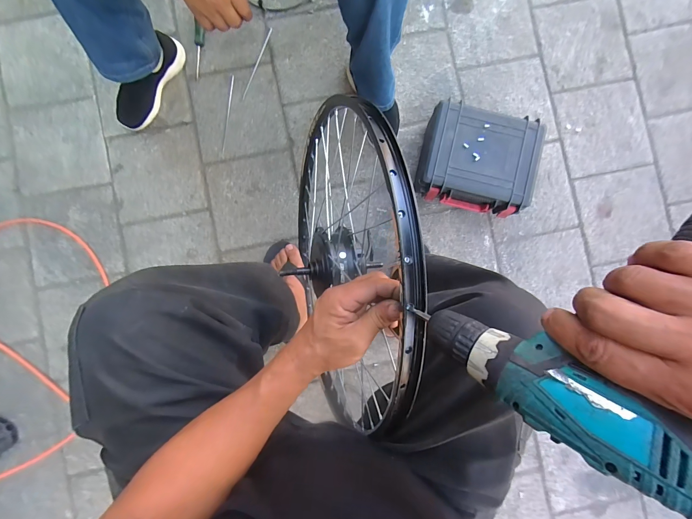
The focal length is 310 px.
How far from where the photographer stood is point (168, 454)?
30.0 cm

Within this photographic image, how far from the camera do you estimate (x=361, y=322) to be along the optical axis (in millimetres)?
320

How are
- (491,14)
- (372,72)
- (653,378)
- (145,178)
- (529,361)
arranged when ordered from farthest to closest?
(491,14) > (145,178) > (372,72) > (529,361) > (653,378)

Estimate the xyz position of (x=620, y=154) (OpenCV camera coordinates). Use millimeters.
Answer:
(780, -298, 873)

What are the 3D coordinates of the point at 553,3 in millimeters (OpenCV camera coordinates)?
(625, -770, 924)

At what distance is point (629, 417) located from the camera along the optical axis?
168mm

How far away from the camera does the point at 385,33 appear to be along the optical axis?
1.820 ft

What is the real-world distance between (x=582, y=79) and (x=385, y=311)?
1036 mm

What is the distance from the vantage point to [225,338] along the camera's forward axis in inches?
16.21

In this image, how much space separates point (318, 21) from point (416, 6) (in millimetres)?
289

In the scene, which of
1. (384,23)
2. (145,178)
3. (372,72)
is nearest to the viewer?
(384,23)

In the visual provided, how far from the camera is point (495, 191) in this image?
0.716 metres

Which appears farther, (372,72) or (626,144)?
(626,144)

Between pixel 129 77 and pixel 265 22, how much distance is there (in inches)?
15.77

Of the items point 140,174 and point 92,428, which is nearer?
point 92,428

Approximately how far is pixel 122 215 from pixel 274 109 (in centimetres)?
49.2

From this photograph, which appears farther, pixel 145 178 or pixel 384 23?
pixel 145 178

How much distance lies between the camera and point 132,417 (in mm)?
329

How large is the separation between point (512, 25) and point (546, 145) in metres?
0.381

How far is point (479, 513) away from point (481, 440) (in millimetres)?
110

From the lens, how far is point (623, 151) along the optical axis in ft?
2.871

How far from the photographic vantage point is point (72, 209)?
2.624 feet

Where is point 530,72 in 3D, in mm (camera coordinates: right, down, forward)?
(533, -539, 887)
